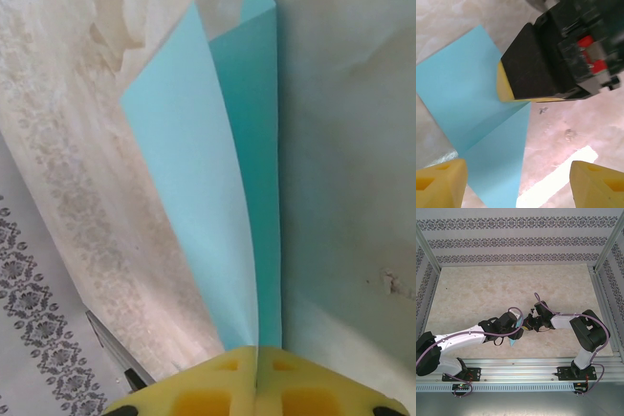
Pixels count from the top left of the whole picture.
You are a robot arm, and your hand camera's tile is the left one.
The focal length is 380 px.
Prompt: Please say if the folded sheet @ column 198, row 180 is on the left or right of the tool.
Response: Left.

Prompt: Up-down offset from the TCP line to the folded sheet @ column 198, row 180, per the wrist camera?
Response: 3.2 centimetres up.

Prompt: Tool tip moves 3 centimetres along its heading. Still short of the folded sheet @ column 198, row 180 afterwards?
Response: Yes.

